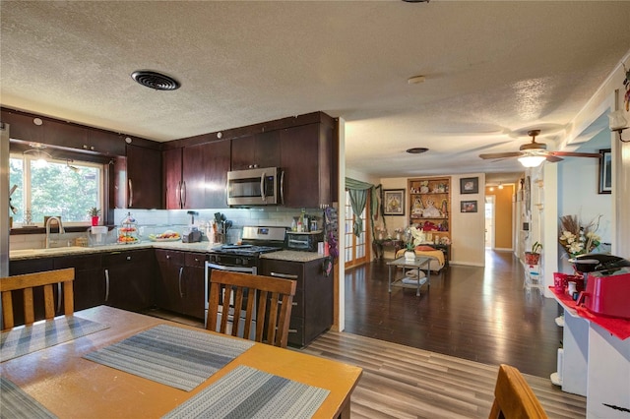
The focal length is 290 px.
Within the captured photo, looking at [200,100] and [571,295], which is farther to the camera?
[200,100]

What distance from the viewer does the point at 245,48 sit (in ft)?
5.78

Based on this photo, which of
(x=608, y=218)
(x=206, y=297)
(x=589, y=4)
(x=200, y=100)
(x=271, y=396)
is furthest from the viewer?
(x=608, y=218)

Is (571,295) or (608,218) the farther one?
(608,218)

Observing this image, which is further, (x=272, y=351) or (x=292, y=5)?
(x=292, y=5)

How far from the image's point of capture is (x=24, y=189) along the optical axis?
3.10 metres

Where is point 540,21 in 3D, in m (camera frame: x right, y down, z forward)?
(1.19, -0.99, 1.50)

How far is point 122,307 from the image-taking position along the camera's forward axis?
337 cm

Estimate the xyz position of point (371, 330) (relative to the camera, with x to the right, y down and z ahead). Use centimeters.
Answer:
(63, 134, 316)

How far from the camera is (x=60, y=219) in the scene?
10.8 feet

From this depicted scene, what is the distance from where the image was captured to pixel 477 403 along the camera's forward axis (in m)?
1.94

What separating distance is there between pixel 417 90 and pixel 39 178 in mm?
4118

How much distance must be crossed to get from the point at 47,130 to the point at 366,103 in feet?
10.8

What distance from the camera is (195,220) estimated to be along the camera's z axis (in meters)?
4.33

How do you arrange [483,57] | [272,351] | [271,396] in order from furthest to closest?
[483,57], [272,351], [271,396]

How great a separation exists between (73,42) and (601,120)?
4.05m

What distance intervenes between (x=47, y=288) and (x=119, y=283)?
2151 millimetres

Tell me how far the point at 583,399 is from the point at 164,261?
13.6 feet

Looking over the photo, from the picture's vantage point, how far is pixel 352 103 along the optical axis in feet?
8.87

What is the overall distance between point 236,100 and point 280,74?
692 millimetres

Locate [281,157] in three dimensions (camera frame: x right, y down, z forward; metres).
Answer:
(-0.38, -0.57, 3.18)

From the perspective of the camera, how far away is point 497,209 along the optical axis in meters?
10.3

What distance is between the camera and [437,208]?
7.74 metres
